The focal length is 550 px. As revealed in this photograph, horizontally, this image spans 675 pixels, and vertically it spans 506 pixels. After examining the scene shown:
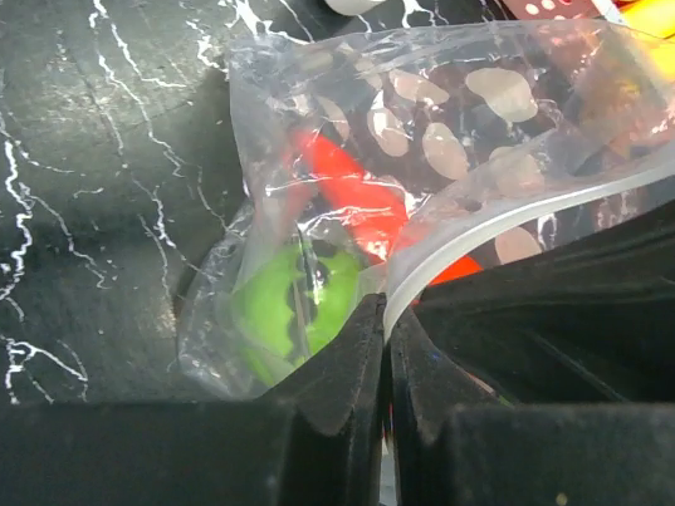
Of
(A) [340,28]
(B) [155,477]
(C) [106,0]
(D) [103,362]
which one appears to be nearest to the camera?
(B) [155,477]

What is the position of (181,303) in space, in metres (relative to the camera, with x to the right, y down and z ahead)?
(-0.086, 0.028, 0.315)

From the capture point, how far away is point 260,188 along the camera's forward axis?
300 mm

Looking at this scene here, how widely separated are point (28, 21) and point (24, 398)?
0.186 m

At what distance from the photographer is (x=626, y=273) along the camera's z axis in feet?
0.383

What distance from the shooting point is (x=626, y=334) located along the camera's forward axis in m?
0.118

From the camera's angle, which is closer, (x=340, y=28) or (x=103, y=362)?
(x=103, y=362)

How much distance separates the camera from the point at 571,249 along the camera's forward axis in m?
0.136

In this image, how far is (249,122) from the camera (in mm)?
307

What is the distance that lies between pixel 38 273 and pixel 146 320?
57 mm

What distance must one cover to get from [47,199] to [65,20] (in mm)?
88

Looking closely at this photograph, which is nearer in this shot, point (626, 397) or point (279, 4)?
point (626, 397)

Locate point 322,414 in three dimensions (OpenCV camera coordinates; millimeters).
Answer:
(-2, 22, 74)

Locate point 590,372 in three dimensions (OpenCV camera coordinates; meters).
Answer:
(0.063, 0.030, 0.129)

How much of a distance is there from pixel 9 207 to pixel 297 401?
0.254m

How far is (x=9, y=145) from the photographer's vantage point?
0.904 feet

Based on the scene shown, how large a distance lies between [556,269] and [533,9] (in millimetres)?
281

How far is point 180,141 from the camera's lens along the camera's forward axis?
0.995ft

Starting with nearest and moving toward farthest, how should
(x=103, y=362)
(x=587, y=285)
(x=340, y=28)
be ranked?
(x=587, y=285) < (x=103, y=362) < (x=340, y=28)

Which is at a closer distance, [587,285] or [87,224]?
[587,285]

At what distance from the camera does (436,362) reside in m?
0.096

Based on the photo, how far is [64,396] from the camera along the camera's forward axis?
30.0cm

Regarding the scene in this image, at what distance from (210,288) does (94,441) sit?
0.290 meters
